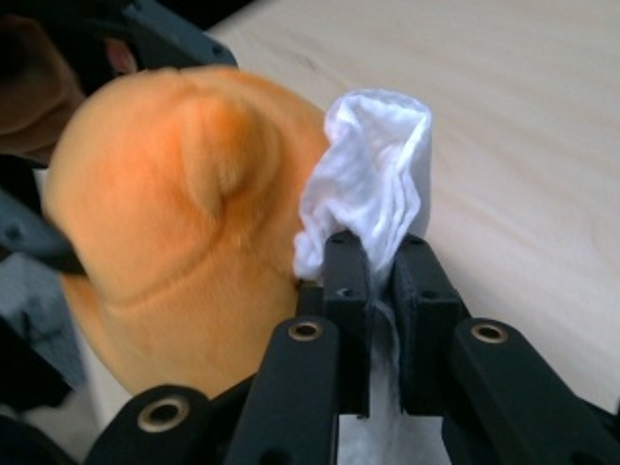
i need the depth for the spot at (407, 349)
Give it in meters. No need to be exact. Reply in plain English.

Looking through the camera, the spot at (407, 349) is about 0.08 m away.

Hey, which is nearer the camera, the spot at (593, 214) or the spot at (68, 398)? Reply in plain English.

Looking at the spot at (593, 214) and the spot at (68, 398), what sits nearer the lens is the spot at (593, 214).

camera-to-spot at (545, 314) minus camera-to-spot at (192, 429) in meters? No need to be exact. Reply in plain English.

With the spot at (192, 429) set to zero depth, the spot at (545, 314) sits at 0.13 m.

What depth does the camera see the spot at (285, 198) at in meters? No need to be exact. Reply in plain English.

The distance between the lens and the spot at (285, 198) is 0.10 m.

